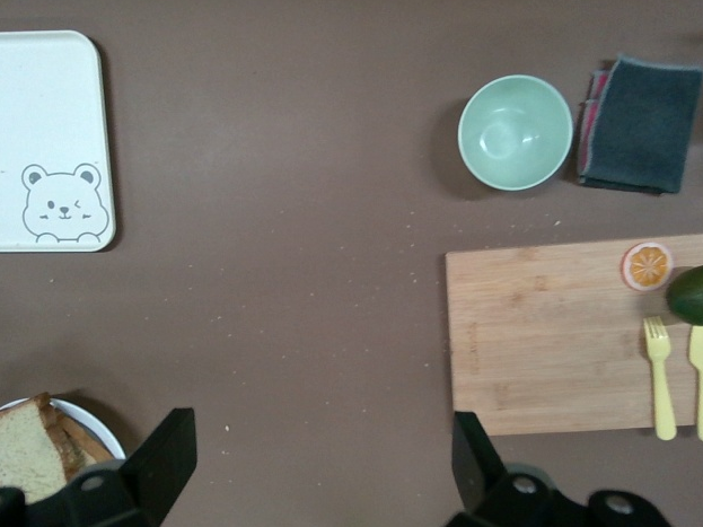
Could you estimate how far the surface at x=330, y=202 is from the camera? Round it. It's 54 centimeters away.
How far is the surface at x=536, y=314 from where the picture was taken? Round it. Somewhere near 53 centimeters.
Quick check: how far is the surface at x=527, y=266 from the surface at x=141, y=500? Round it. Roughly 49 centimeters in a straight line.
